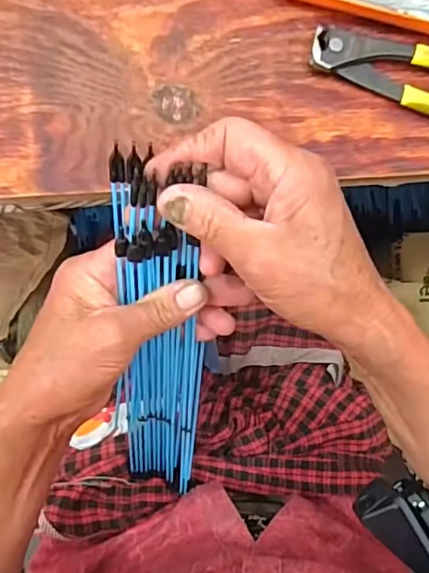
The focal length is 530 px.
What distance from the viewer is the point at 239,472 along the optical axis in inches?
19.05

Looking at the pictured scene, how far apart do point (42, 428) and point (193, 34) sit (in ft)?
0.935

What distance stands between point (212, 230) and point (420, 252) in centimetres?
71.0

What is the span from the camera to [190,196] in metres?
0.268

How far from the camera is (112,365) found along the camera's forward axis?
11.22 inches

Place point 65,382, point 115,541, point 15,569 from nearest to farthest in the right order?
1. point 65,382
2. point 15,569
3. point 115,541

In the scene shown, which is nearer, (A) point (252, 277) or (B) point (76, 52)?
(A) point (252, 277)

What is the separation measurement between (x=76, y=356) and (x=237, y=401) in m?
0.283

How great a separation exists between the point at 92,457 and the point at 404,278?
0.615 metres

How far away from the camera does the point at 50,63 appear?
39.0cm

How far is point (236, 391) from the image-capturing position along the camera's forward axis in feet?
1.790

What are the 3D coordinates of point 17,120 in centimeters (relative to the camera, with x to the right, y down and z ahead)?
(-13.0, -10.8, 38.3)

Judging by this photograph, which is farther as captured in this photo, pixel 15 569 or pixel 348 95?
pixel 348 95

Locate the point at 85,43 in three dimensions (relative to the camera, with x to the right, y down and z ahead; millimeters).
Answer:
(-86, -163, 394)

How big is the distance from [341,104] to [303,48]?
0.160 ft

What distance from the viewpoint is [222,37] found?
15.63 inches

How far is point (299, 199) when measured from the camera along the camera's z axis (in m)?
0.248

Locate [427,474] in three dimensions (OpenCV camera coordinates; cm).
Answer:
(12.8, 11.3, 29.6)

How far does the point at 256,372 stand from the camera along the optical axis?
0.561 m

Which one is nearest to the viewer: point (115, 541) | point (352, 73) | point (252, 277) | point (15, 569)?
point (252, 277)

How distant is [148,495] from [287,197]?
0.345 m

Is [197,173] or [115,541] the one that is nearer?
[197,173]

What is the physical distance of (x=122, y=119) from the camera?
0.383 meters
